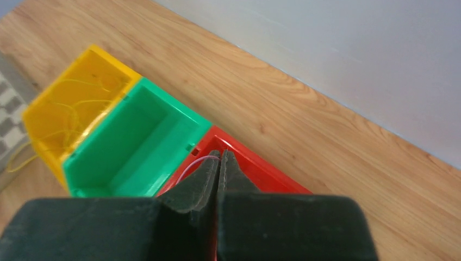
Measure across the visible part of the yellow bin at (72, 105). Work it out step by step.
Physical size ≈ 17.7 cm
Edge pixels: (40, 157), (109, 54)
Apparent size = √((109 - 40)² + (157 - 54)²) = 124 px
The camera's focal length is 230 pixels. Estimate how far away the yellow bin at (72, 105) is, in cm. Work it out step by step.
Depth = focal length × physical size / apparent size = 230 × 17.7 / 124 = 32.8 cm
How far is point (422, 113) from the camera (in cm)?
22.7
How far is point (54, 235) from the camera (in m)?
0.031
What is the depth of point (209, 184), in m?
0.090
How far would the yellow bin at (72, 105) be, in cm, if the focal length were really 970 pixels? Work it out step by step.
Depth = focal length × physical size / apparent size = 970 × 17.7 / 124 = 138.5 cm
